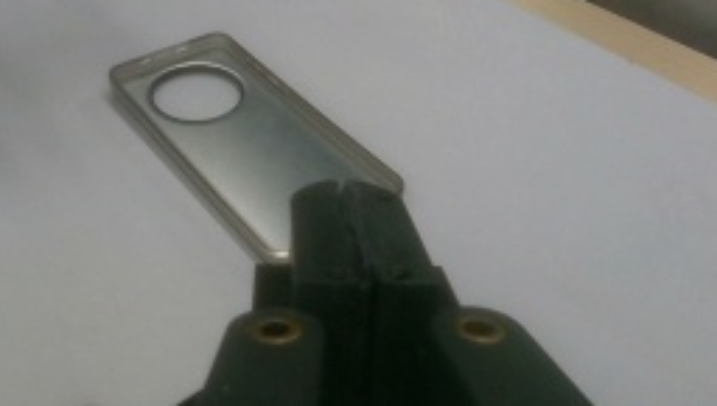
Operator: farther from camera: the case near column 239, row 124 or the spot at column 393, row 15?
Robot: spot at column 393, row 15
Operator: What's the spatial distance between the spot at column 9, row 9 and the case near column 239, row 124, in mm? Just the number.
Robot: 201
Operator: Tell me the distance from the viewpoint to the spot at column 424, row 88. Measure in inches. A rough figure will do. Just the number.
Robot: 14
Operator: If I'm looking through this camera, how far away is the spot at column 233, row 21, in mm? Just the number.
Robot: 401
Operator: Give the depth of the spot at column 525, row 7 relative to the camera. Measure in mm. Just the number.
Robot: 496
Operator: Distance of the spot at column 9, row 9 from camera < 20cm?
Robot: No
